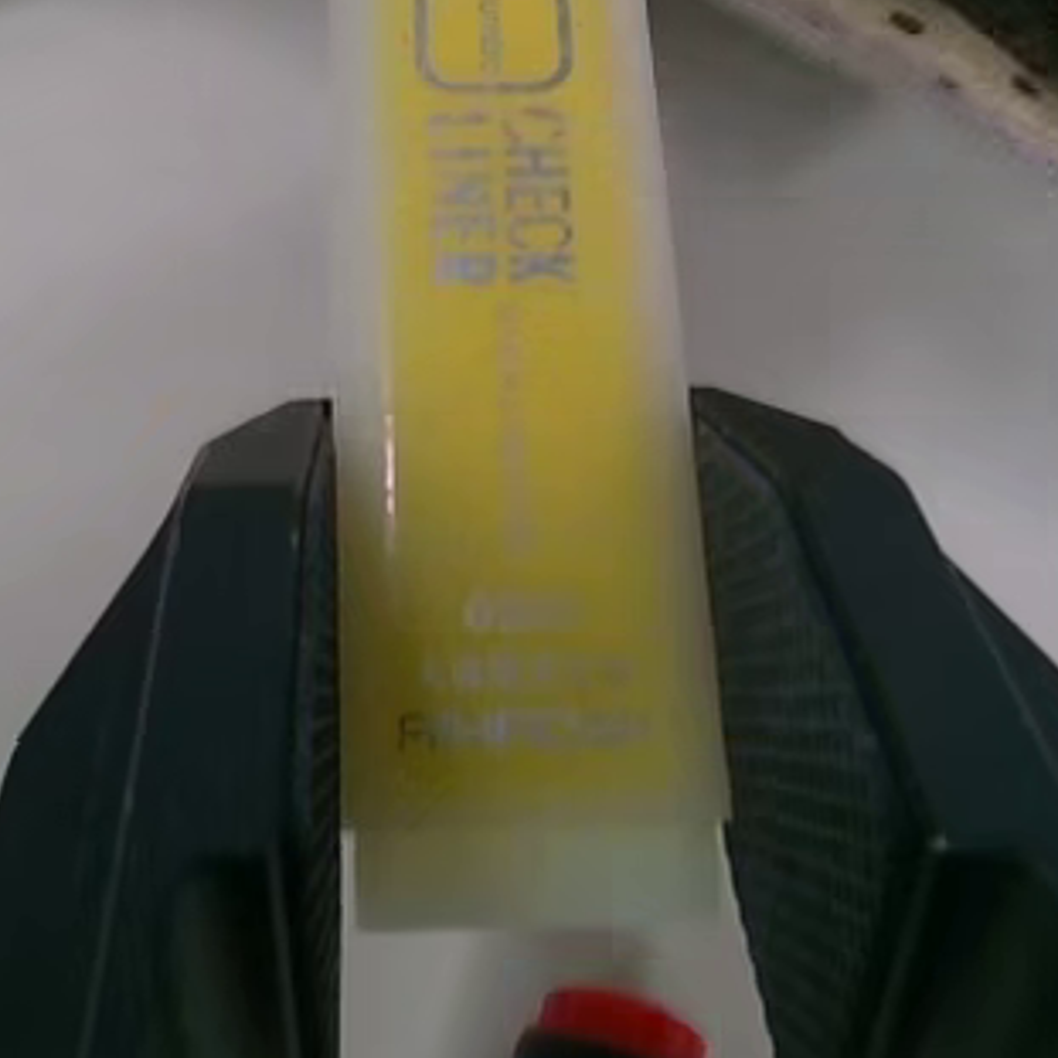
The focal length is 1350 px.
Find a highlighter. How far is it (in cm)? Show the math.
Pixel: (498, 256)
Opposite edges: (340, 255), (670, 246)
Span in the image = √((670 - 340)² + (255 - 246)²) = 330 px
Physical span ≈ 2.3 cm
Distance from the camera = focal length · physical span / span in the image = 1350 · 2.3 / 330 = 9.4 cm
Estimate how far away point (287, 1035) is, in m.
0.06
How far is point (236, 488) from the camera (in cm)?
7.9
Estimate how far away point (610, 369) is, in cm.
8.9
